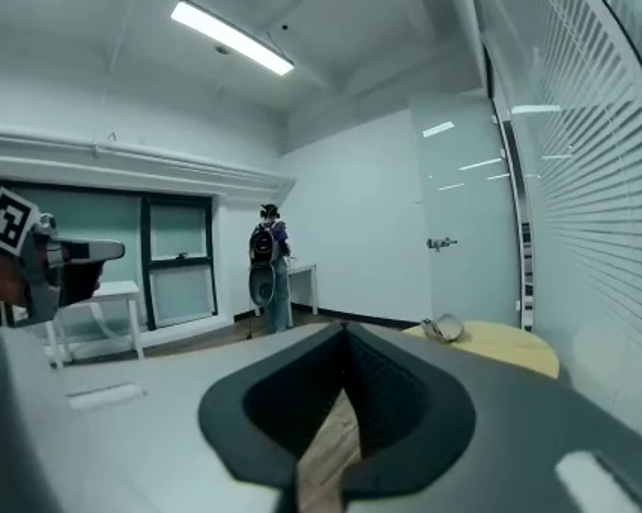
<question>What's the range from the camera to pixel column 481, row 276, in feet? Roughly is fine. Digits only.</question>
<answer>5</answer>
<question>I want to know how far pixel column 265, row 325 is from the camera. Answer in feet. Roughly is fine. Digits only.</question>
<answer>10</answer>
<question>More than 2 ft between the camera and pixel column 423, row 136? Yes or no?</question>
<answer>yes</answer>
